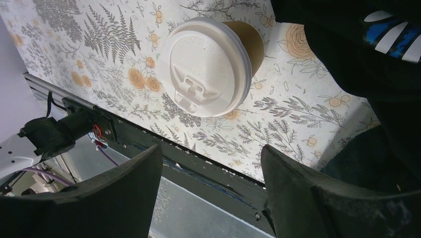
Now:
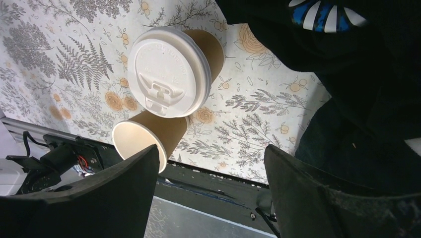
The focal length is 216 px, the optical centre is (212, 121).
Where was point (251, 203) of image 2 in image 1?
[258, 204]
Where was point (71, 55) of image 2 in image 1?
[100, 24]
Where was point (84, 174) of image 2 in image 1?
[97, 142]
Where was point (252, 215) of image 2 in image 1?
[257, 216]
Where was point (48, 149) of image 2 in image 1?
[66, 113]
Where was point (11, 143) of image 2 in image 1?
[32, 98]
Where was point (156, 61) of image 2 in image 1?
[195, 56]
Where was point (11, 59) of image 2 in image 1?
[39, 17]
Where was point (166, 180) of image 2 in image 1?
[176, 164]
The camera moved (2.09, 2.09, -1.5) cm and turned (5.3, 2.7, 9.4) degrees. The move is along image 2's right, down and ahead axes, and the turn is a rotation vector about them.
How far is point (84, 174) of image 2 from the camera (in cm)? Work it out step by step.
Match in image 1: (97, 142)
Lens distortion: small
Without the rotation = (97, 142) rotated by (-5.3, -2.7, -9.4) degrees = (88, 183)
Parallax in y = 183 - 174 = 9 px, too small to triangulate
Depth ≈ 61.3 cm
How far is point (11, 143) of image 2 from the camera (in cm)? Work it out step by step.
Match in image 1: (32, 98)
Lens distortion: small
Without the rotation = (32, 98) rotated by (-5.3, -2.7, -9.4) degrees = (14, 149)
Parallax in y = 149 - 143 = 6 px, too small to triangulate
Depth ≈ 68.7 cm
